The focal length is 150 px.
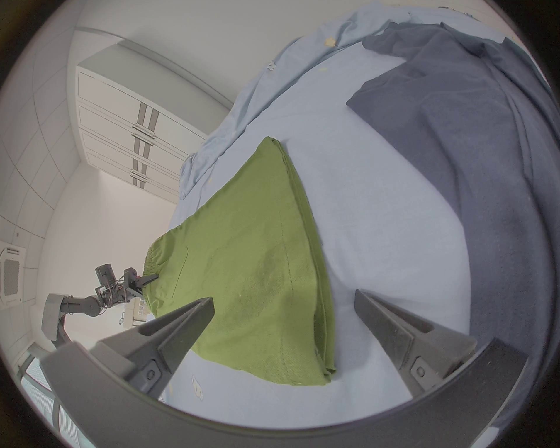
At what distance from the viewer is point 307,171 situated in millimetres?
149

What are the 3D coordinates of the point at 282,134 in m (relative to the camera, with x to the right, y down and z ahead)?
(0.004, -0.146, 0.225)

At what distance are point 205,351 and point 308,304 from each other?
0.445ft

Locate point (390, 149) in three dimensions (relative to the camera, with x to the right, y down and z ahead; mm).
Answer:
(86, -58, 94)

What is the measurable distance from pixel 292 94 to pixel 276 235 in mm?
337

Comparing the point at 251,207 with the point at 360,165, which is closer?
the point at 360,165

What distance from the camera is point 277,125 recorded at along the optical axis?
0.253 m

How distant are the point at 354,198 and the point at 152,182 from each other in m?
2.338

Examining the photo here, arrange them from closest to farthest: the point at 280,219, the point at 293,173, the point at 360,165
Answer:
1. the point at 360,165
2. the point at 280,219
3. the point at 293,173

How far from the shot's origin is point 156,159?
4.024ft

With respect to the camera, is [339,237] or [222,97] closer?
[339,237]

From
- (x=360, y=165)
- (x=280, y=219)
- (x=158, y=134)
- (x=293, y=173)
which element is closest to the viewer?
(x=360, y=165)

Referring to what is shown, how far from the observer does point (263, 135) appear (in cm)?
28.1

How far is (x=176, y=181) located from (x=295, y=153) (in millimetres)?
1943

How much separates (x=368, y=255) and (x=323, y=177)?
0.079 m

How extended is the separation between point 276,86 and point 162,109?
1.068 meters

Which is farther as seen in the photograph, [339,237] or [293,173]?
[293,173]

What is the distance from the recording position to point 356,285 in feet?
0.267

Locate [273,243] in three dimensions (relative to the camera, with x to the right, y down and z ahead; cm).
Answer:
(-0.6, 1.7, 13.2)

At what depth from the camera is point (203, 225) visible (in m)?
0.285

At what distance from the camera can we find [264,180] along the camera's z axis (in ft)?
0.607

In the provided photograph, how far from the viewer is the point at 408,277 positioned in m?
0.063

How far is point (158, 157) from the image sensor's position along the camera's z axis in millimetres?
1212
